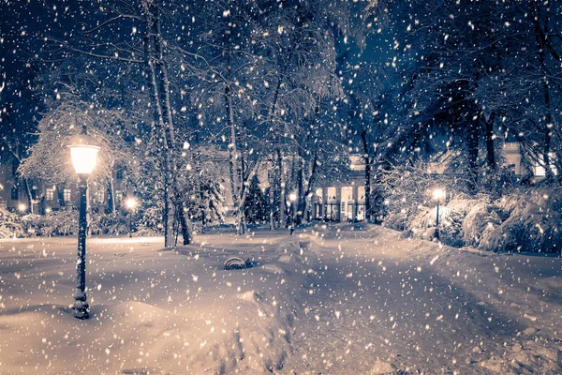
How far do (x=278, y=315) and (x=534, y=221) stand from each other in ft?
34.1

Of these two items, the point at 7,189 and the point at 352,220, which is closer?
the point at 352,220

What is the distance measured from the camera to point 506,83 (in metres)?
12.0

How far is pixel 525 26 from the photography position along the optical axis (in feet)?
40.3

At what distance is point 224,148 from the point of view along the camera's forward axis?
75.9 ft

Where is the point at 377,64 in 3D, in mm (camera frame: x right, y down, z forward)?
(6184, -7933, 23562)

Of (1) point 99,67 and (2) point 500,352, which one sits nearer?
(2) point 500,352

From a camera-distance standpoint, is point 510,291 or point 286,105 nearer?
point 510,291

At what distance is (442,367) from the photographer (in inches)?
189

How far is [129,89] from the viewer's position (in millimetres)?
25656

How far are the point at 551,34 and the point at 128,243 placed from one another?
18005 millimetres

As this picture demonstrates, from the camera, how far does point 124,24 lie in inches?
677

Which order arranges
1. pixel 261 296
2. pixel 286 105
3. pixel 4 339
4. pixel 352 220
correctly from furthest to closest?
1. pixel 352 220
2. pixel 286 105
3. pixel 261 296
4. pixel 4 339

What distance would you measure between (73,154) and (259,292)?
13.6 ft

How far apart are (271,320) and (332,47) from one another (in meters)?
16.3

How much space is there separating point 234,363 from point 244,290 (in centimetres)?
267

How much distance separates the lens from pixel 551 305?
7102mm

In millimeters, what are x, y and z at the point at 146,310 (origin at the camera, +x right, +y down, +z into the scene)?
(-2124, 1947, 5781)

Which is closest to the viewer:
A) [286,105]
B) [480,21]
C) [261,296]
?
[261,296]

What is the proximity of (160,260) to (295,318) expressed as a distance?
580 cm

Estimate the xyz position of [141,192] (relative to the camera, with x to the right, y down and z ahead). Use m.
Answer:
(-9.34, 0.35, 24.56)

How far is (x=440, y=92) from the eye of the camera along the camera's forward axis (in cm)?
1836

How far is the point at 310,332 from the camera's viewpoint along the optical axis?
6.11 m
